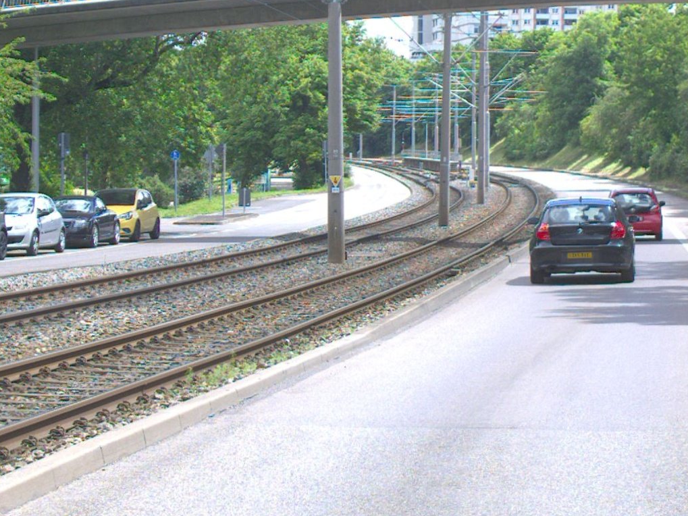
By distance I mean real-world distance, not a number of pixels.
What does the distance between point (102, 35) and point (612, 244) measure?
114 feet

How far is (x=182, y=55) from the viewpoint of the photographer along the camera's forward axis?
256 ft

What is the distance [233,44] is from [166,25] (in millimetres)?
9843

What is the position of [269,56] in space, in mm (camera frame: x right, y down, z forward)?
(-2521, -6800, 78551)

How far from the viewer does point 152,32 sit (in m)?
68.5

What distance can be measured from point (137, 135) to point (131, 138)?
3.98ft

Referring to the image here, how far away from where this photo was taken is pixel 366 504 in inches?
441

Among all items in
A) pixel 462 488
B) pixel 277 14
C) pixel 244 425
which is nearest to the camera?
pixel 462 488

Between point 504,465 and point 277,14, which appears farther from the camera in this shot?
point 277,14

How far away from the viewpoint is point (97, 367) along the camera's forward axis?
21.7m

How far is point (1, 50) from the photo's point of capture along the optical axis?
5979cm

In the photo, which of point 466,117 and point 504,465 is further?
point 466,117

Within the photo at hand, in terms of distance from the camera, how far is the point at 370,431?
14794mm

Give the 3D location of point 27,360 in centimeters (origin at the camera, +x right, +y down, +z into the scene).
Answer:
(-306, 98, 2231)

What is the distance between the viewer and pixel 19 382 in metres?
19.4

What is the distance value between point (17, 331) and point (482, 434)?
41.5ft

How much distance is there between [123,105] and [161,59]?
2.29m

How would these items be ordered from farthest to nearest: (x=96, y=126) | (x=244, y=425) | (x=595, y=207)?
1. (x=96, y=126)
2. (x=595, y=207)
3. (x=244, y=425)

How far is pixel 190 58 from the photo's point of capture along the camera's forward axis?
2898 inches

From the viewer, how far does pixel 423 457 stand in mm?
13242

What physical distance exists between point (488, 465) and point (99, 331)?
13979 mm

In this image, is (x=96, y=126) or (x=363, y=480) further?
(x=96, y=126)

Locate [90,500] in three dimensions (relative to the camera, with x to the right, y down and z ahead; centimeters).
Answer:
(-124, 117, 1129)
